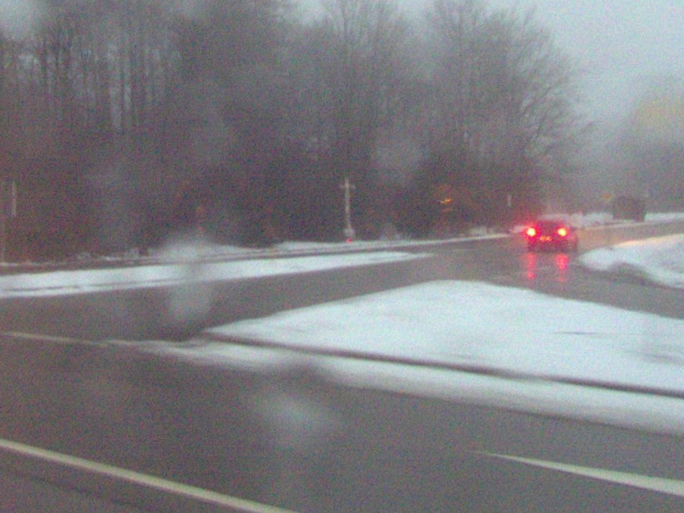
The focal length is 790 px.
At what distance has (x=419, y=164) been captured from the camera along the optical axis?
5933cm

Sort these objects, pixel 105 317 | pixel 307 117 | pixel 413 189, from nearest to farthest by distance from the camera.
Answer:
pixel 307 117 < pixel 105 317 < pixel 413 189

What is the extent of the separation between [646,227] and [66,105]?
26.4 metres

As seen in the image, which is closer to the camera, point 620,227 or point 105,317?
point 105,317

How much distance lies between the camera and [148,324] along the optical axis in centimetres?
1156

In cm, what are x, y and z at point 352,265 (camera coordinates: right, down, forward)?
(26, 29, 2718)

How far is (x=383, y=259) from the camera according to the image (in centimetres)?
3071

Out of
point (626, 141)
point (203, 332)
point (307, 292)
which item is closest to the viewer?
point (203, 332)

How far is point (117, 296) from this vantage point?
16.6 m

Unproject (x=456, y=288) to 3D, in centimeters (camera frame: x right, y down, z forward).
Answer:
(205, 57, 1555)

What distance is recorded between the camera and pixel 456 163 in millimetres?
58143

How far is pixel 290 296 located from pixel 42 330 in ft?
19.5

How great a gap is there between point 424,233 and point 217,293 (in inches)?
1657

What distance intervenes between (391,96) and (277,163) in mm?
46217

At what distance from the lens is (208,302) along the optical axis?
14.4 meters

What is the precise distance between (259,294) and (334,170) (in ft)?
129

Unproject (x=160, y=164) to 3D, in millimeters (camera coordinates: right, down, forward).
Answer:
(-9860, -4887, 42102)

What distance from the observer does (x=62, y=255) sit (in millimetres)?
36409

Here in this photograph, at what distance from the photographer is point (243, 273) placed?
21750 millimetres

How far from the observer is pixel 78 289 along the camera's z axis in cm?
1688

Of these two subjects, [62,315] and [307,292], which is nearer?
[62,315]

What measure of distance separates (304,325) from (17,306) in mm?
6909

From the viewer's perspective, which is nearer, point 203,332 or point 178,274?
point 203,332
